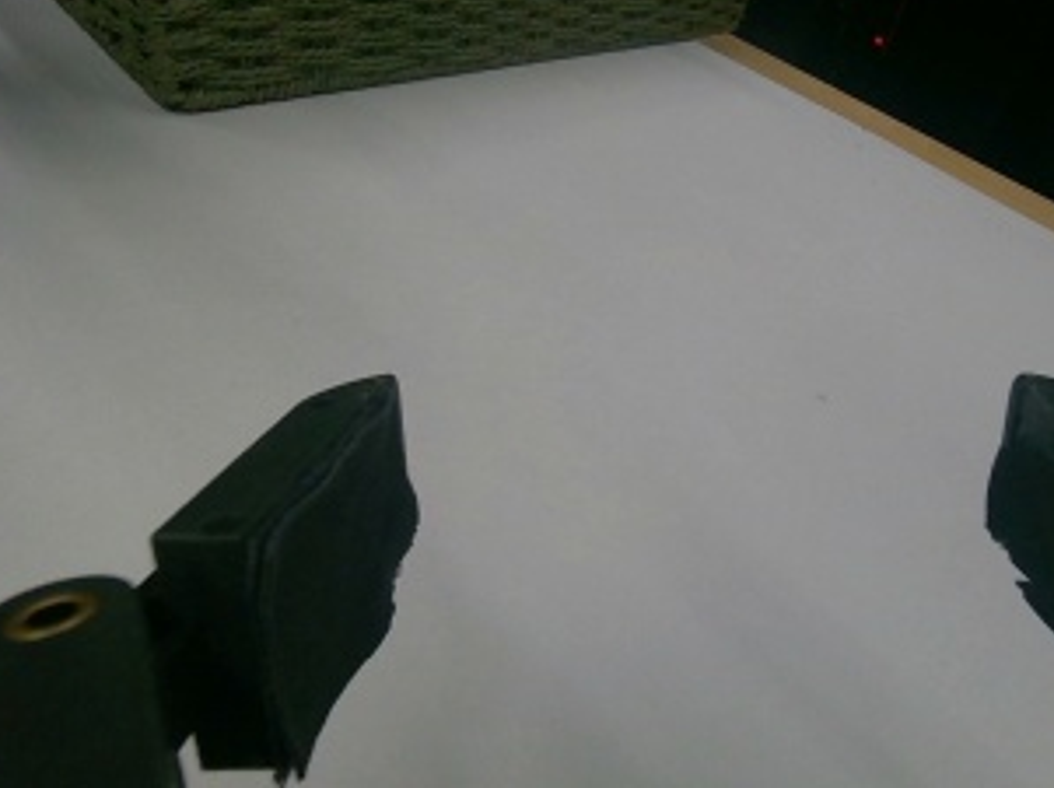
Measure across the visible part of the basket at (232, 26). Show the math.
True size ≈ 36.4 cm
Edge pixels: (85, 29), (730, 29)
Size in pixels = 730 − 85 = 645 px
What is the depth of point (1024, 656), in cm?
19.5
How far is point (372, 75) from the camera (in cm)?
35.3
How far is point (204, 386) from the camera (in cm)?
20.3
